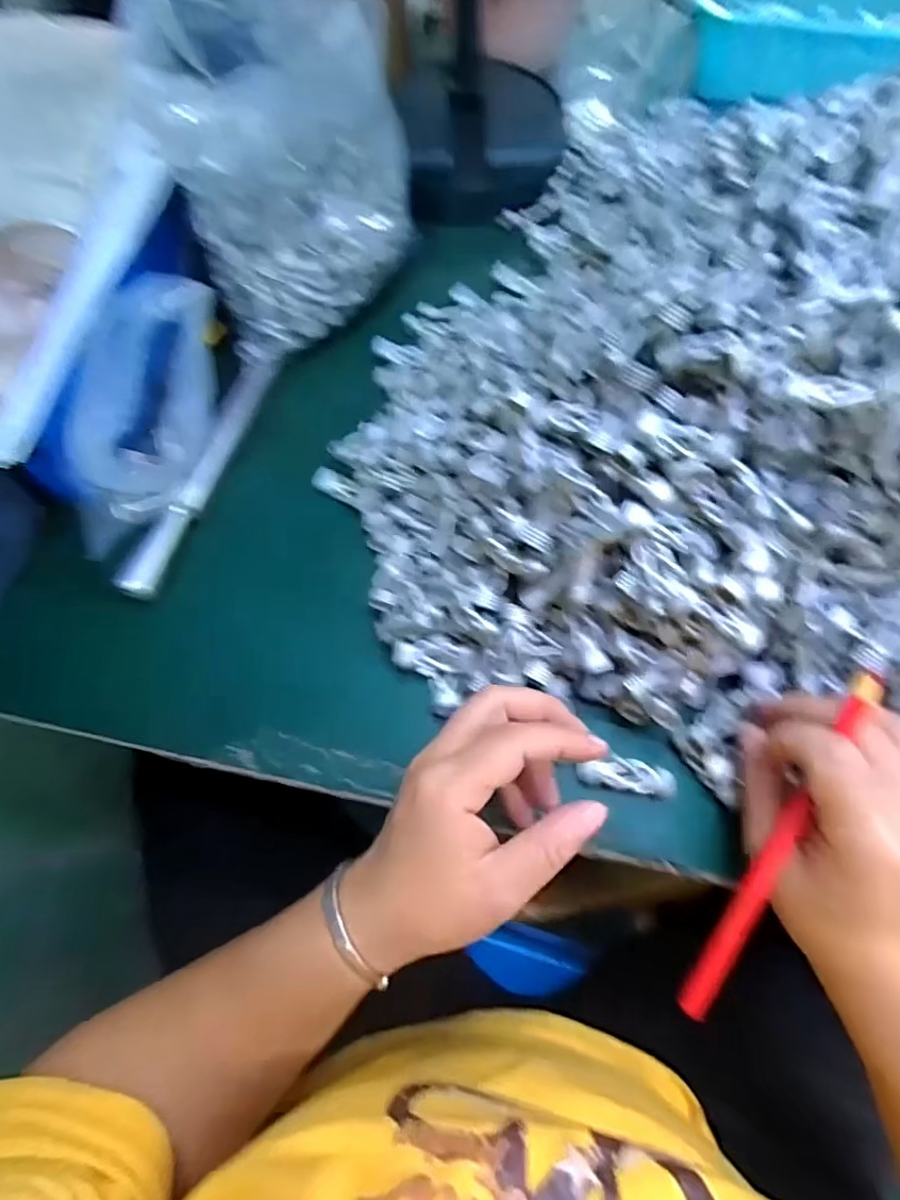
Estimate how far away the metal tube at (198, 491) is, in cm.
37.4
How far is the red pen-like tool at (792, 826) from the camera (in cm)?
25.8
